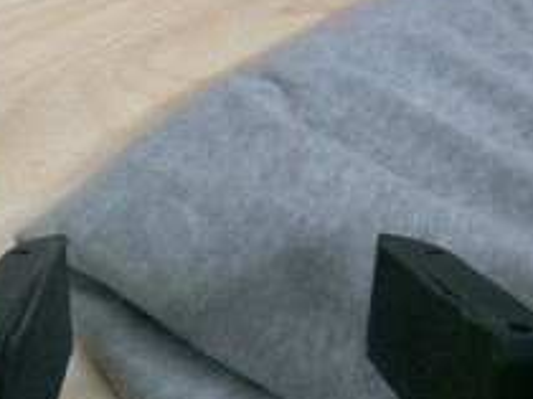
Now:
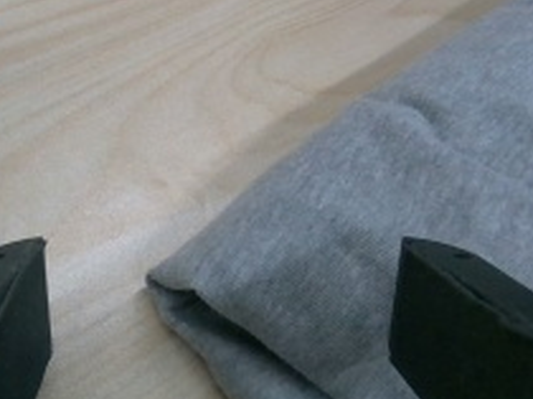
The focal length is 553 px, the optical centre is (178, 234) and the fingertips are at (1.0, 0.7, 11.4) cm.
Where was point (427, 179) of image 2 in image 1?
[266, 141]
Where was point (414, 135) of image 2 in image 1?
[261, 106]
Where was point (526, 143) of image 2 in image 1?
[375, 112]
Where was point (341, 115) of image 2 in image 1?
[201, 90]
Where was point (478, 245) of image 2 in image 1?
[303, 191]
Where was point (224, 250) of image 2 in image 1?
[71, 209]
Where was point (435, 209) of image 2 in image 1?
[269, 165]
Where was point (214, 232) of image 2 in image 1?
[66, 195]
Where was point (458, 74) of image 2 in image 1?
[317, 53]
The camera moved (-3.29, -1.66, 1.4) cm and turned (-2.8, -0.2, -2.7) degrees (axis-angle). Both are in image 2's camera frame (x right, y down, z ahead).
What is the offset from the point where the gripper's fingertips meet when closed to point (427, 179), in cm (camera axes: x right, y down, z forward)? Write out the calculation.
Match in image 1: (266, 141)
Lens distortion: small
Without the rotation = (266, 141) rotated by (2.8, 0.2, 2.7) degrees = (274, 117)
Shift in x = 274 - 427 = -153 px
Pixels from centre = 274 - 178 = 96 px
Depth = (focal length · move right - pixels from centre · move ahead) / shift = (553 · (-3.29) - 96 · 1.4) / (-153) = (-1819.37 - 134.4) / (-153) = -1953.77 / (-153) = 12.8 cm
Right of the camera = (x - centre x) · depth / focal length = (427 - 178) · 12.8 / 553 = 5.8 cm
Down from the camera = (y - centre y) · depth / focal length = (179 - 234) · 12.8 / 553 = -1.3 cm
From the fingertips = (right, down, depth) - fingertips = (5.8, -1.3, 12.8) - (1.0, 0.7, 11.4) = (4.8, -2.0, 1.4) cm
Between the fingers? no
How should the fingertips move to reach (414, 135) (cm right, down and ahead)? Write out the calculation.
Match in image 1: (261, 106)
Lens distortion: small
Without the rotation = (261, 106) rotated by (2.8, 0.2, 2.7) degrees = (271, 81)
Shift in x = 271 - 414 = -143 px
Pixels from centre = 271 - 178 = 93 px
Depth = (focal length · move right - pixels from centre · move ahead) / shift = (553 · (-3.29) - 93 · 1.4) / (-143) = (-1819.37 - 130.2) / (-143) = -1949.57 / (-143) = 13.6 cm
Right of the camera = (x - centre x) · depth / focal length = (414 - 178) · 13.6 / 553 = 5.8 cm
Down from the camera = (y - centre y) · depth / focal length = (135 - 234) · 13.6 / 553 = -2.4 cm
From the fingertips = (right, down, depth) - fingertips = (5.8, -2.4, 13.6) - (1.0, 0.7, 11.4) = (4.8, -3.1, 2.2) cm
Between the fingers? no
